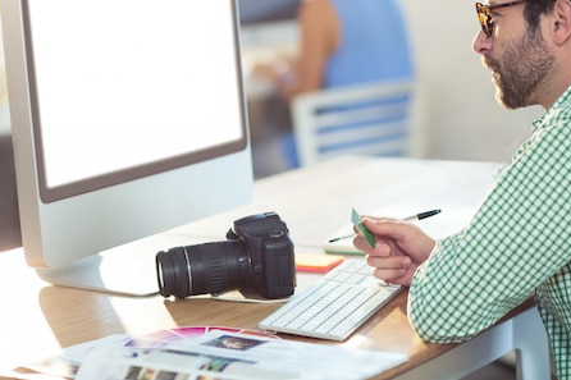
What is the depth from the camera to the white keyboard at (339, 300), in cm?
261.9
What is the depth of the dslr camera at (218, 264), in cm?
267.1
